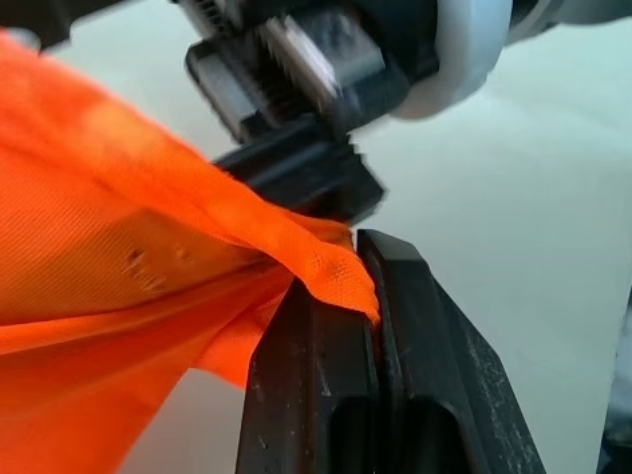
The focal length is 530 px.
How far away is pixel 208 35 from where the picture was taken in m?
0.105

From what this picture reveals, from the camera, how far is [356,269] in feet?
0.248

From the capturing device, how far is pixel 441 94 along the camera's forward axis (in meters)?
0.104

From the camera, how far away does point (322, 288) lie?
0.073m

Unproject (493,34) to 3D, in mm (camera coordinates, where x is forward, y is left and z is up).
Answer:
(92, -31, 36)

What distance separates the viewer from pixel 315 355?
0.065m

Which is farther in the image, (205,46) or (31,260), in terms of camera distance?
(205,46)

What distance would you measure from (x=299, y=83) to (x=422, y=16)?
0.024m

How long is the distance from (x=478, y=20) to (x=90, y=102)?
0.211 ft

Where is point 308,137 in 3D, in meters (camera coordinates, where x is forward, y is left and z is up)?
(0.088, 0.001, 0.017)

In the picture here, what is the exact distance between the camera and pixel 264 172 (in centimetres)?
8.5

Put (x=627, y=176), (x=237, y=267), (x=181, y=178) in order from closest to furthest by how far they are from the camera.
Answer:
(x=181, y=178) → (x=237, y=267) → (x=627, y=176)

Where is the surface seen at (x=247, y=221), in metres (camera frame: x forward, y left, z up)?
(0.070, 0.009, 0.002)

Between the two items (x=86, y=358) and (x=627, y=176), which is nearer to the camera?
(x=86, y=358)

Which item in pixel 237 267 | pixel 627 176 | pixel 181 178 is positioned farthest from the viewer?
pixel 627 176

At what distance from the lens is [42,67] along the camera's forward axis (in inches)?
2.44

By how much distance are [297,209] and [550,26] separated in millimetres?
76

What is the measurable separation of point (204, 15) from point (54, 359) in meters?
0.069

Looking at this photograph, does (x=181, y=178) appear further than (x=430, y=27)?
No

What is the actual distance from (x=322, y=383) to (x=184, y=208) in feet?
0.094

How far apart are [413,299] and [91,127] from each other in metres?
0.048

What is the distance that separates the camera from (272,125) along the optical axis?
0.096 meters

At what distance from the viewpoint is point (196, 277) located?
0.087 metres
